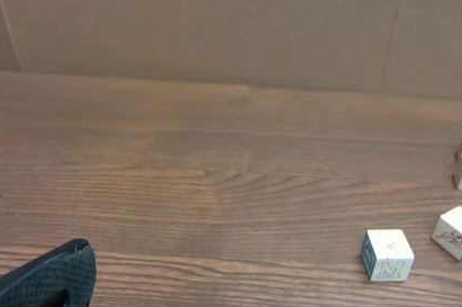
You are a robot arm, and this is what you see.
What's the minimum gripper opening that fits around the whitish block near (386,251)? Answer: The whitish block near (386,251): about 4.2 cm.
